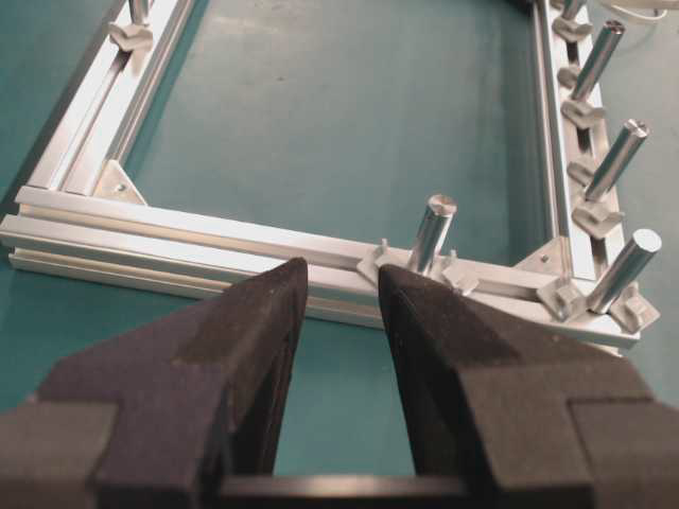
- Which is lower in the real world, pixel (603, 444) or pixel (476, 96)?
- It's pixel (476, 96).
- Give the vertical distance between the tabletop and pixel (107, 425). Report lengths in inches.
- It's 9 inches up.
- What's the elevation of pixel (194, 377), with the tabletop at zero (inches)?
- Its height is 9 inches.
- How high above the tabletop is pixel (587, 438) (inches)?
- Its height is 9 inches.
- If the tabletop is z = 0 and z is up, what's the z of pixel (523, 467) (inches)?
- Its height is 9 inches.
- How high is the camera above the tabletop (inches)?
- It's 11 inches up.
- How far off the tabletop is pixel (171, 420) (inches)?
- Its height is 9 inches.
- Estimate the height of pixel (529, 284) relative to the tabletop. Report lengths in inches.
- Its height is 1 inch.
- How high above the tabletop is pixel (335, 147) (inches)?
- Its height is 0 inches.
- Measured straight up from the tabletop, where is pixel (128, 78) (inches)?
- It's 1 inch up.
